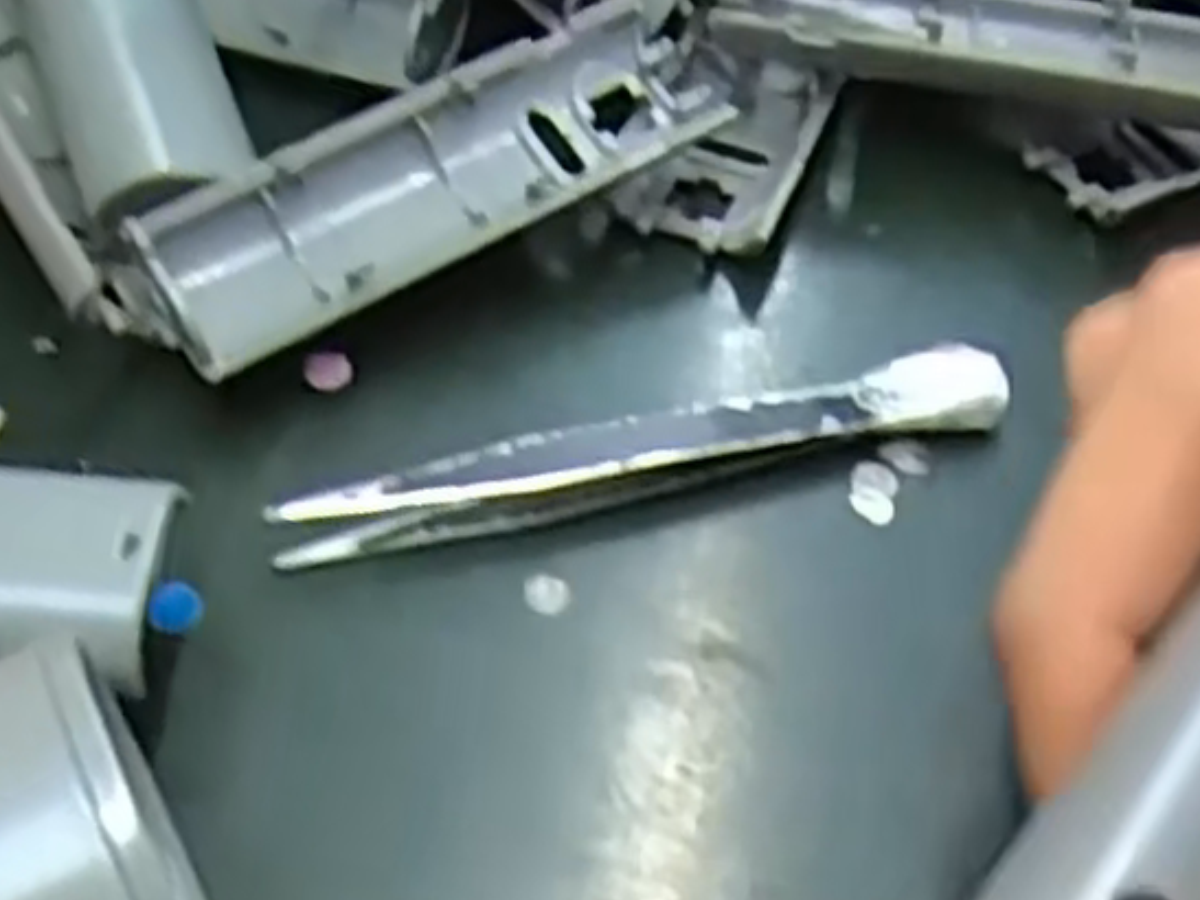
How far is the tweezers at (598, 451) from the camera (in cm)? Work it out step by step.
Edge pixels: (270, 526), (1005, 371)
Actual size across the view ≈ 12.4 cm
Size in the image = √((1005 - 270)² + (526 - 371)²) = 751 px
Focal length ≈ 1560 px
Distance from the camera = focal length · actual size / size in the image = 1560 · 12.4 / 751 = 25.8 cm
